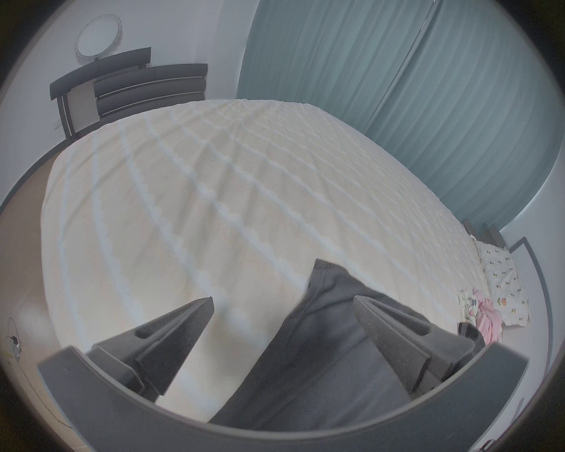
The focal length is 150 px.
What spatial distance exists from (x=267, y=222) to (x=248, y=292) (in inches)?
3.80

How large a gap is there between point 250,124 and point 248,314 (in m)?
0.470

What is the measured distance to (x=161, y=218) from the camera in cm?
16.4

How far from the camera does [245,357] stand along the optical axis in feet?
0.370

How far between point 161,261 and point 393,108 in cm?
160.5

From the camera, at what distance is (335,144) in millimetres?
505

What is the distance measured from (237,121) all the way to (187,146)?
0.204 meters

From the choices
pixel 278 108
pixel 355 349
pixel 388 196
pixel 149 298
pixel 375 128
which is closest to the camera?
pixel 149 298

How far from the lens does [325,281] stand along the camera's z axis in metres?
0.169

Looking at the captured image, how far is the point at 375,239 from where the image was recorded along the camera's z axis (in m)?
0.260

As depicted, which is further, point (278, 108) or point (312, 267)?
point (278, 108)

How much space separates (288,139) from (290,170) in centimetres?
16.9

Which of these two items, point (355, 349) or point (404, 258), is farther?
point (404, 258)

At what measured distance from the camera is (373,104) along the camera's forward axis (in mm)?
928

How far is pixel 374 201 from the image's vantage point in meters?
0.344

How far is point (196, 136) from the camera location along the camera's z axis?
0.956 feet

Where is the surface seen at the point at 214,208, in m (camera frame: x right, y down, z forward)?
(-0.091, -0.023, 0.197)

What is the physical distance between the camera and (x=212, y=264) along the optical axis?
15.5 cm

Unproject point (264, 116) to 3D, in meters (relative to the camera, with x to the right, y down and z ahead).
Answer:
(-0.063, -0.394, 0.477)

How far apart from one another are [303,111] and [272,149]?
23.57 inches

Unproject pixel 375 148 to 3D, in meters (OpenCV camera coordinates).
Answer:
(0.547, -0.448, 0.746)

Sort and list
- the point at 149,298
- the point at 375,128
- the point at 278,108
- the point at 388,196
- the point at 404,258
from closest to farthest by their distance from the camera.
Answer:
the point at 149,298 < the point at 404,258 < the point at 388,196 < the point at 278,108 < the point at 375,128

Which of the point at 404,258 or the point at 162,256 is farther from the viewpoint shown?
the point at 404,258
